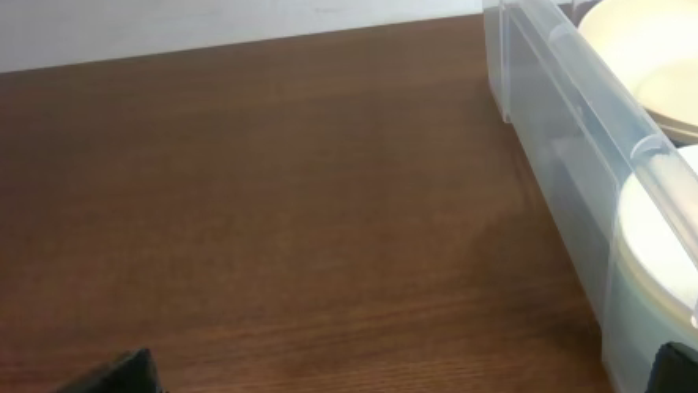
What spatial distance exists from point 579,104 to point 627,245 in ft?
0.187

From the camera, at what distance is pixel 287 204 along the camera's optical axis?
14.05 inches

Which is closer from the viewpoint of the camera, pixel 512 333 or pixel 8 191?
pixel 512 333

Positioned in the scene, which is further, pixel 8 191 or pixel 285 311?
pixel 8 191

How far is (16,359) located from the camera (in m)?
0.296

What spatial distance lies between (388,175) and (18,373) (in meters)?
0.239

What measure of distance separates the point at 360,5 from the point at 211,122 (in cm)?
22.1

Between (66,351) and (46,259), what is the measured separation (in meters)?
0.089

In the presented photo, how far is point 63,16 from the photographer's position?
1.916ft

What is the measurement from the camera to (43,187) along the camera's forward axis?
42.7cm

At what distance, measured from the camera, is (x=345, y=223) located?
332mm

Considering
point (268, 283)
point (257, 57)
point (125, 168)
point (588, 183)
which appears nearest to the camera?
point (588, 183)

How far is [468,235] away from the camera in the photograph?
11.96 inches

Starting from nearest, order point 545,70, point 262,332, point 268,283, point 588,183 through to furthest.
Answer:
point 588,183
point 545,70
point 262,332
point 268,283

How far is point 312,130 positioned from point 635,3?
263 millimetres

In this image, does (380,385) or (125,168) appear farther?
(125,168)

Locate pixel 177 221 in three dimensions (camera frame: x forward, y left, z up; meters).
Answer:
(0.364, 0.115, -0.017)

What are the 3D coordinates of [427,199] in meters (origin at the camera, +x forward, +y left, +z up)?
(0.336, -0.053, -0.002)

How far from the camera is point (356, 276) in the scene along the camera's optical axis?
0.971ft

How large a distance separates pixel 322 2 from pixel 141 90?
20.9 cm

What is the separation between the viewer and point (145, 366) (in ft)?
0.316

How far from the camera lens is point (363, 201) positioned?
34.6 centimetres

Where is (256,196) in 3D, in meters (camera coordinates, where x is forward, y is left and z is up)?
(0.371, 0.064, 0.000)
